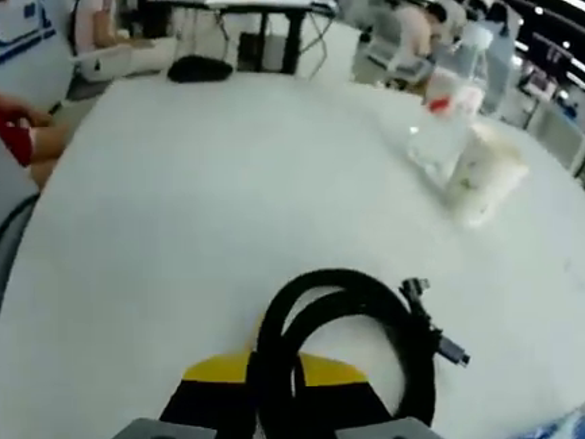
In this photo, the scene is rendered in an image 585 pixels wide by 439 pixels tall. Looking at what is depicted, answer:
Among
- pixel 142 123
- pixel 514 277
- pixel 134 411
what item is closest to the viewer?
pixel 134 411

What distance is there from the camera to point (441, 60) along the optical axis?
23.6 centimetres

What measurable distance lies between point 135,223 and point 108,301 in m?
0.061

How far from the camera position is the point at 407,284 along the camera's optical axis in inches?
6.06

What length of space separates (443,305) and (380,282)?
0.057 m

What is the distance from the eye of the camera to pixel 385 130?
0.350m

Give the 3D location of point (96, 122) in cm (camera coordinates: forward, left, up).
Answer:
(26.0, 22.3, 11.5)

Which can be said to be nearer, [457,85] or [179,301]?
[179,301]

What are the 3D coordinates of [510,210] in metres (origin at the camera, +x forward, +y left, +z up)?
(0.284, -0.274, 0.014)

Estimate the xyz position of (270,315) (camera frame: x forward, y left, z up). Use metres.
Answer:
(0.134, 0.010, -0.047)

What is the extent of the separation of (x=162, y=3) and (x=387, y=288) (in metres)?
0.580

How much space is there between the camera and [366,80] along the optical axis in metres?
2.416

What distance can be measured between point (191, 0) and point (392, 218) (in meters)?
0.402

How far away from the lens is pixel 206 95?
1.107 ft

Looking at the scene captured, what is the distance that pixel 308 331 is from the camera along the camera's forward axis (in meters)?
0.133

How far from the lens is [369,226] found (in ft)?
0.688

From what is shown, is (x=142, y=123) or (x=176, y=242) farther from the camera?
(x=142, y=123)

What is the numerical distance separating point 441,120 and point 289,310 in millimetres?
237

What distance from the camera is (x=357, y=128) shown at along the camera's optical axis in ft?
1.091

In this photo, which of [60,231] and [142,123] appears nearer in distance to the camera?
[60,231]

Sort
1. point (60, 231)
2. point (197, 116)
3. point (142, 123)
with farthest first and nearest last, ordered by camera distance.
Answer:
point (197, 116) > point (142, 123) > point (60, 231)

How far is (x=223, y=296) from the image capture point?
5.85 inches

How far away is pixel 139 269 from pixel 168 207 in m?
0.054
